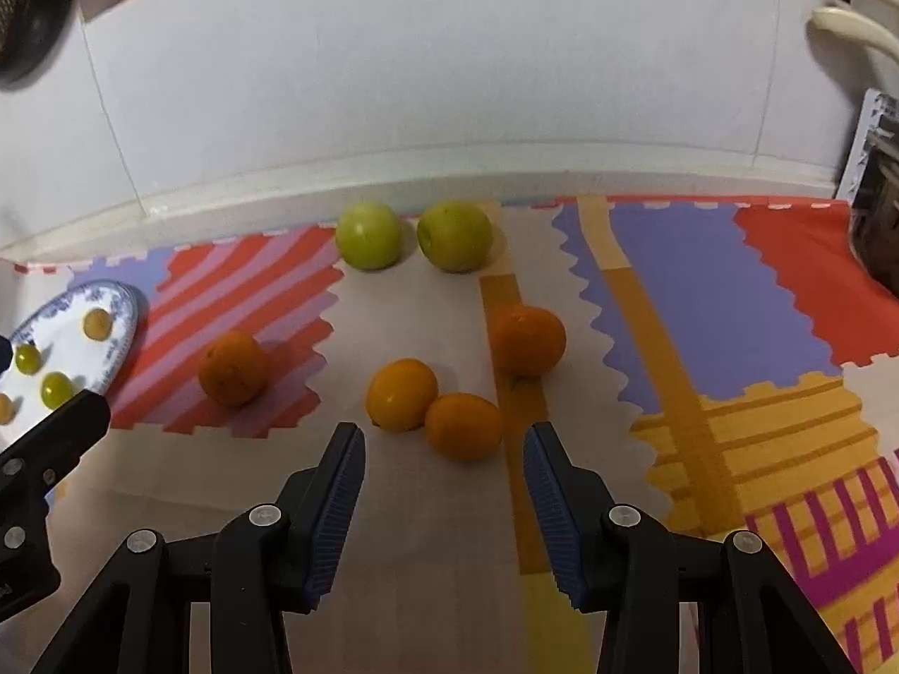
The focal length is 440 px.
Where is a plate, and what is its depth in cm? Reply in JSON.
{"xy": [78, 358], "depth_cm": 26.1}
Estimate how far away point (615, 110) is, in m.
0.30
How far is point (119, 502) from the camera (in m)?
0.18
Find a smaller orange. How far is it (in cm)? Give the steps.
Position in the image: (526, 335)
Endpoints: (489, 334), (565, 348)
Size in the image = sqrt((565 - 489)**2 + (348 - 334)**2) = 77 px
Actual size ~ 4.0 cm
Depth = focal length * actual size / size in the image = 440 * 4.0 / 77 = 22.9 cm
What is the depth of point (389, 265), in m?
0.31
